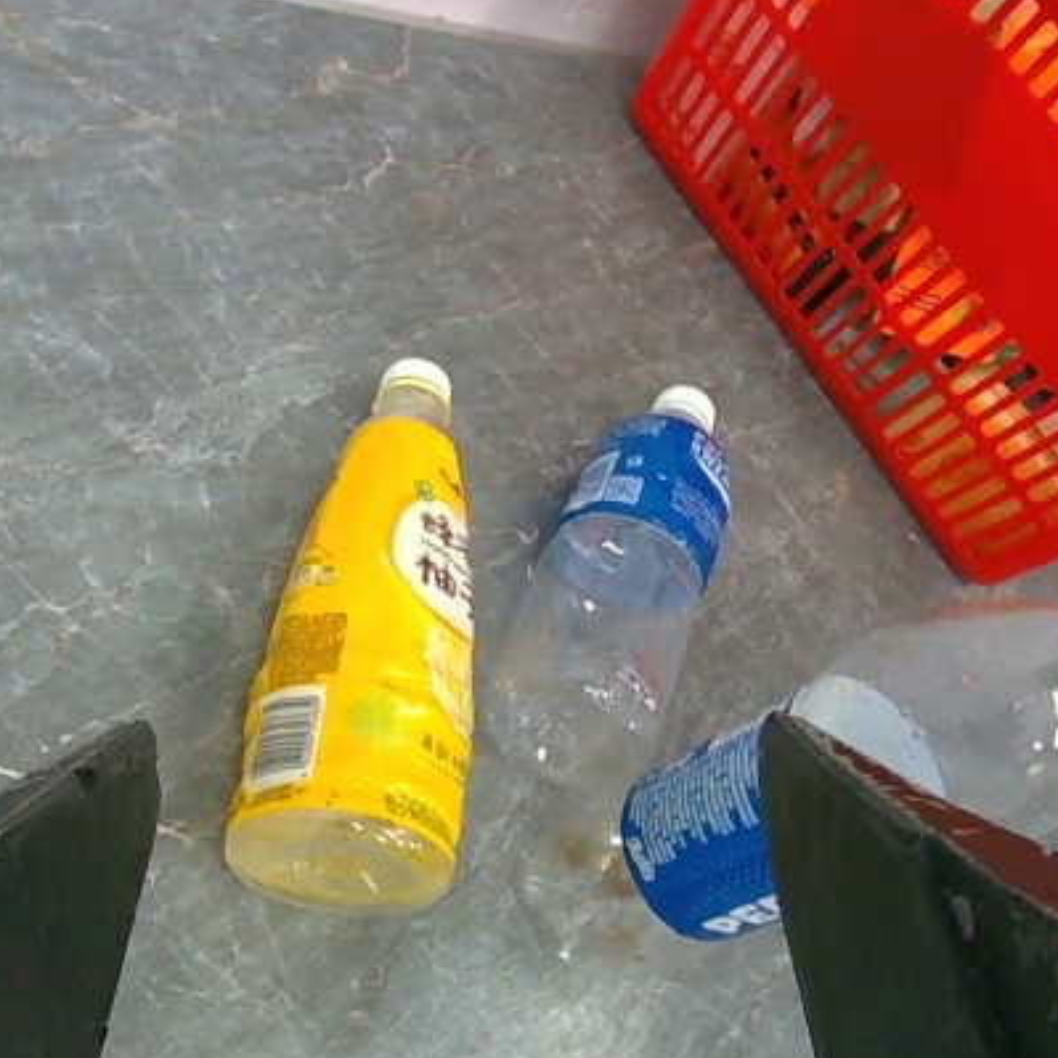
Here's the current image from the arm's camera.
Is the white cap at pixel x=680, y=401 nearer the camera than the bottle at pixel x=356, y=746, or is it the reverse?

It's the bottle.

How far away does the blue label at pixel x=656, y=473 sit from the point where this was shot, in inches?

Maybe 16.8 inches.

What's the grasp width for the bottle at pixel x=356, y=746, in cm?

Maybe 6.3 centimeters.

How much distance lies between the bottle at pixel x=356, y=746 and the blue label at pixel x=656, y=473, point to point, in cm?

19.3 centimeters or so.

